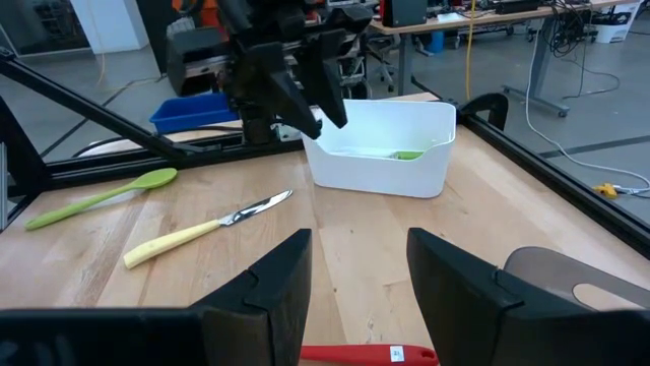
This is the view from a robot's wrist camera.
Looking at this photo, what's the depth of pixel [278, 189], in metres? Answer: 0.473m.
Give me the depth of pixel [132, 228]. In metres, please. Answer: 0.425m.
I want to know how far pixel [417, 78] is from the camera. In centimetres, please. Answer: 337.7cm.
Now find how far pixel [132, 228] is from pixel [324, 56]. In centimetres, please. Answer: 33.6cm.
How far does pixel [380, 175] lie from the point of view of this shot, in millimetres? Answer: 418mm.
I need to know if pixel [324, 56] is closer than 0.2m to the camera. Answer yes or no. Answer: No.
